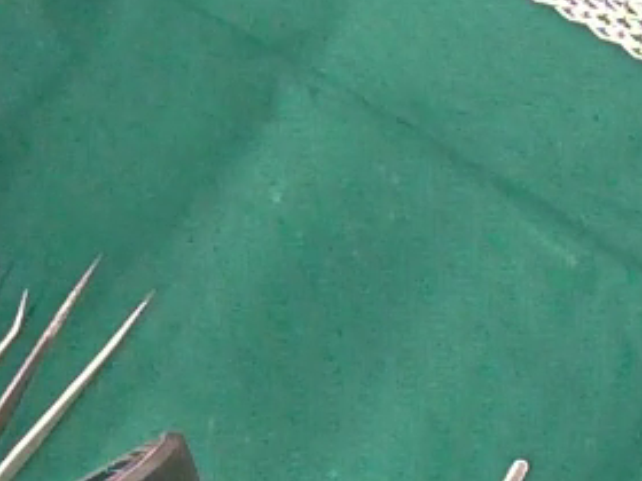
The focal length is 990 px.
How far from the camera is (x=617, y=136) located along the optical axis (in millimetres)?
256

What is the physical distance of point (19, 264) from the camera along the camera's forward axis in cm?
28.1

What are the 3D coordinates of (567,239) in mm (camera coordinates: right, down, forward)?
(64, 0, 253)

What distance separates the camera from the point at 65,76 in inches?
11.38

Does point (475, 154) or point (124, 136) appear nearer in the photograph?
point (475, 154)

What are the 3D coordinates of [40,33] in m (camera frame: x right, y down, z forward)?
(-0.075, -0.055, 0.293)

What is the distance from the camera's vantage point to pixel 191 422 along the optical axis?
0.861 ft

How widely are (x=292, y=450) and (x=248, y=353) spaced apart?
0.091 feet

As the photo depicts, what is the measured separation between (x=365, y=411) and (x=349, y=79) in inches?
3.50

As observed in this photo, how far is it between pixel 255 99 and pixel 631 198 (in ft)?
0.340

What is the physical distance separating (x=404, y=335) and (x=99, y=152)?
0.097 metres

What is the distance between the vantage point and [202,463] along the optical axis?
0.852 ft

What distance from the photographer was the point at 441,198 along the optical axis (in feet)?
0.858

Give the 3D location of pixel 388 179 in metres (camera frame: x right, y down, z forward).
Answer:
(0.019, -0.016, 0.265)

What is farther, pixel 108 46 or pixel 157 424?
pixel 108 46

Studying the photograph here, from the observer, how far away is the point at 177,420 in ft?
0.864

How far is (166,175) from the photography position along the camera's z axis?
278mm

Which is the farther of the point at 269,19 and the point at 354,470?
the point at 269,19

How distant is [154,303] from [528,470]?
0.107 metres

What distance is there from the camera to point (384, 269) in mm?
261

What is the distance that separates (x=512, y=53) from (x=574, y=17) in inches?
0.74
